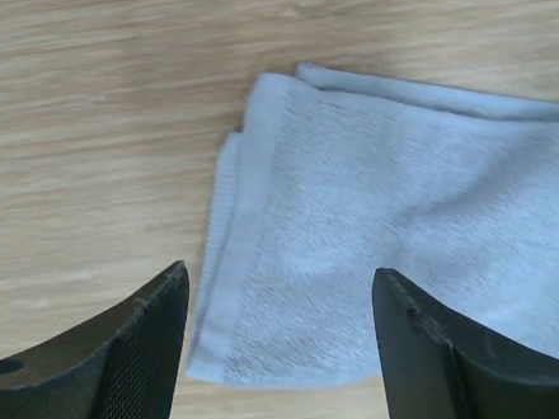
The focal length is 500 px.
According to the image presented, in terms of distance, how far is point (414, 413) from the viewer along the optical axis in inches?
3.96

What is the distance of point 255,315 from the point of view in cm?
24.0

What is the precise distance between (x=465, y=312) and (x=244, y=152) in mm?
128

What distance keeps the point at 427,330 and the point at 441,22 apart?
0.152 meters

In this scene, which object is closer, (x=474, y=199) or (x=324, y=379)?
(x=474, y=199)

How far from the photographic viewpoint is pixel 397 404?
11.7 cm

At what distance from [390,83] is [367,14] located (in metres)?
0.029

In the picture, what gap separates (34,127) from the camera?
0.221m

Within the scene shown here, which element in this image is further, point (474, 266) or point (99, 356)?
point (474, 266)

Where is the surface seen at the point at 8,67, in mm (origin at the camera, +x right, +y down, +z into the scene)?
(-115, -60, 214)

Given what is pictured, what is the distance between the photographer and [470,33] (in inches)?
7.97

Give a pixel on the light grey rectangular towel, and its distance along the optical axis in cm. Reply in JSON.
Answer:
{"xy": [435, 227], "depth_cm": 22.3}

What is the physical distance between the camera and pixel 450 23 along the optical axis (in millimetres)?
202

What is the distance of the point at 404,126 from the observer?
0.686 feet

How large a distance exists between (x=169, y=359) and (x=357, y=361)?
13.8cm

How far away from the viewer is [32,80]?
0.215 metres

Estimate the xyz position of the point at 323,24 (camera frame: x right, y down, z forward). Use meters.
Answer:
(0.018, -0.075, 0.204)

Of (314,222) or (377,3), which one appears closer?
(377,3)
